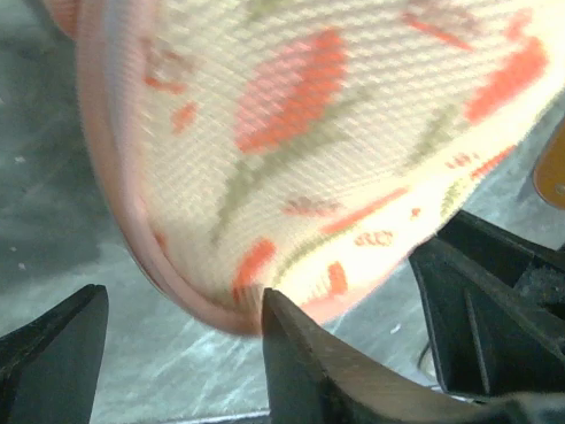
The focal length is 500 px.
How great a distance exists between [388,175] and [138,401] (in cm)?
15.5

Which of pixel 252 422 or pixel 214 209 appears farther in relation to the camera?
pixel 252 422

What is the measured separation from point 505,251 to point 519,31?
0.15m

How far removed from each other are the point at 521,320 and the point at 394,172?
0.369 feet

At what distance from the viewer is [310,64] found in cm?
10.0

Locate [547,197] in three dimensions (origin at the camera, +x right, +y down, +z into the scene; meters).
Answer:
(0.170, -0.009, 0.352)

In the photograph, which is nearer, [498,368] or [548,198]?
[498,368]

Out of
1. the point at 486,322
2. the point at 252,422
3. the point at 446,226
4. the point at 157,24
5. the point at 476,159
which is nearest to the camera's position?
the point at 157,24

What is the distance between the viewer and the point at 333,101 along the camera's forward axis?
109mm

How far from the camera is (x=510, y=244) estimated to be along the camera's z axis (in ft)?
0.82

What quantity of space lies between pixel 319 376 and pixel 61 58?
9.2cm

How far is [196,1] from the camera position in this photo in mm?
81

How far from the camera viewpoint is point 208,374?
0.793 feet

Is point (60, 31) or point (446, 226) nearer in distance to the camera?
point (60, 31)

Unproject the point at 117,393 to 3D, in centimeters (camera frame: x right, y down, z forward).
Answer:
(-7.1, 7.9, 20.3)

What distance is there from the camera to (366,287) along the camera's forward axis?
0.20 meters

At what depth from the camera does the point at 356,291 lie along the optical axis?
19.4 centimetres

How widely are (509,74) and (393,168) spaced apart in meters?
0.03

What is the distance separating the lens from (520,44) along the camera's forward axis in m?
0.12

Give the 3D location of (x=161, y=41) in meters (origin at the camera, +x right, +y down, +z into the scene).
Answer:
(-0.021, -0.029, 0.083)

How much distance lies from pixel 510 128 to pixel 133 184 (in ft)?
0.35

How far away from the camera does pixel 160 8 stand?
7.9 cm

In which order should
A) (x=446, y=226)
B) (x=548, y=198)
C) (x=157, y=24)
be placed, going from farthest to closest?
(x=548, y=198) > (x=446, y=226) > (x=157, y=24)
